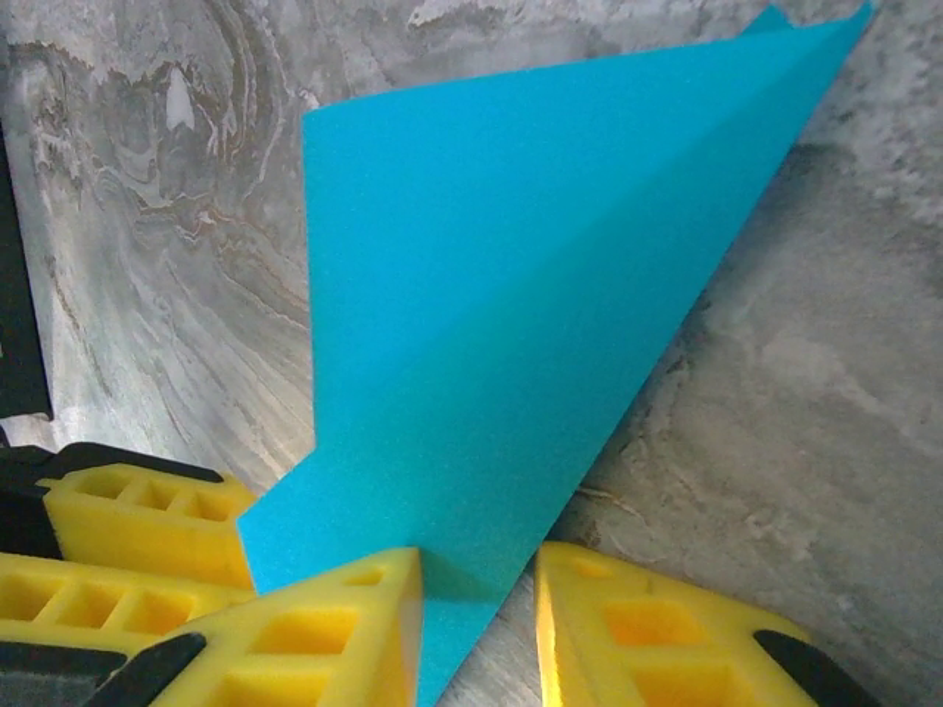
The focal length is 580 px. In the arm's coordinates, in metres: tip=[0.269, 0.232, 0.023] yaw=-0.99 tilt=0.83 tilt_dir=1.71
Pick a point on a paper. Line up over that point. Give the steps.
Paper: at (516, 326)
Where the gripper would land: (489, 567)
Error right in the image ≈ 0.006 m
Error up in the image ≈ 0.039 m
Image right, in the arm's axes = (cos(yaw), sin(yaw)) = (cos(-0.99), sin(-0.99)) = (0.549, -0.836)
Image up, in the arm's axes = (-sin(yaw), cos(yaw)) = (0.836, 0.549)
Move = error right × image right + error up × image up = 0.006 × (0.549, -0.836) + 0.039 × (0.836, 0.549) = (0.036, 0.016) m
Goal = tip + move = (0.269, 0.232) + (0.036, 0.016) = (0.305, 0.248) m
Distance to move = √(0.036² + 0.016²) = 0.039 m
Lined up before moving (within 0.02 m)? 0.039 ≥ 0.02, so no
